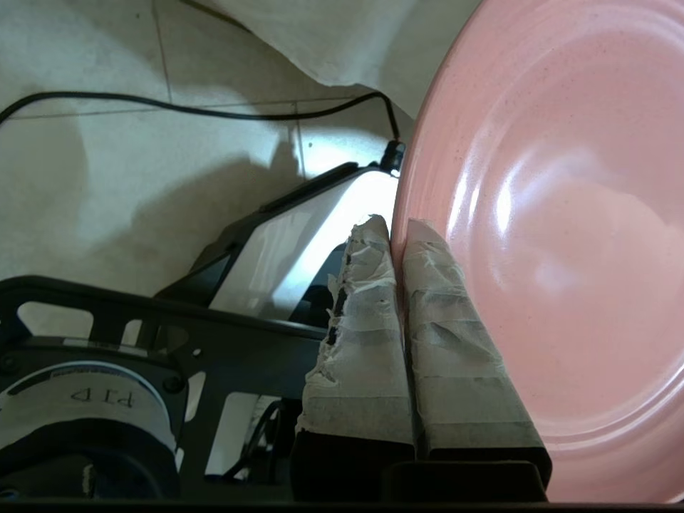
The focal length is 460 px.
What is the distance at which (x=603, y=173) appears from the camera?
166mm

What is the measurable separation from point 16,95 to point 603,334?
692mm

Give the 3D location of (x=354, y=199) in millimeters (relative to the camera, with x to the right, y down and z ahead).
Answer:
(15, -65, 524)

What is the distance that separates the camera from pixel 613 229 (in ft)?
0.566

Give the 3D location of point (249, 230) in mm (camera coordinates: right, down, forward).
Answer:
(-100, -28, 506)

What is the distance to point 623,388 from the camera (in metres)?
0.189

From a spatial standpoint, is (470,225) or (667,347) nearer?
(470,225)

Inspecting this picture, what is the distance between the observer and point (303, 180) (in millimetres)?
748

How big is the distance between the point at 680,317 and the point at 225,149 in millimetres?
622

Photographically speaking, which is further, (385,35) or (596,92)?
(385,35)

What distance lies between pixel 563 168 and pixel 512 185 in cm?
2.1

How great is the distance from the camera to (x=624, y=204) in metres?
0.171

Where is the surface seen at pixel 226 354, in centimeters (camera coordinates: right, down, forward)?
(-7.1, 6.0, 28.8)

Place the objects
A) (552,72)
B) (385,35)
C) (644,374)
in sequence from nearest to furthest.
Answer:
(552,72) → (644,374) → (385,35)

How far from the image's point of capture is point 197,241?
2.298 ft

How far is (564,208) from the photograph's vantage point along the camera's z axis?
16.6 centimetres

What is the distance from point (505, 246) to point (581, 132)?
0.156 feet

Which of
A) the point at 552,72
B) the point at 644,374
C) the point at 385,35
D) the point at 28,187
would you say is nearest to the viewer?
the point at 552,72

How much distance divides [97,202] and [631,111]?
0.647m

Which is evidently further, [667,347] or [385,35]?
[385,35]

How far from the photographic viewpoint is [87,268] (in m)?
0.650

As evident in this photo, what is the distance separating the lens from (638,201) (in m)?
0.172

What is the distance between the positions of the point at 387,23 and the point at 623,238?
315 millimetres
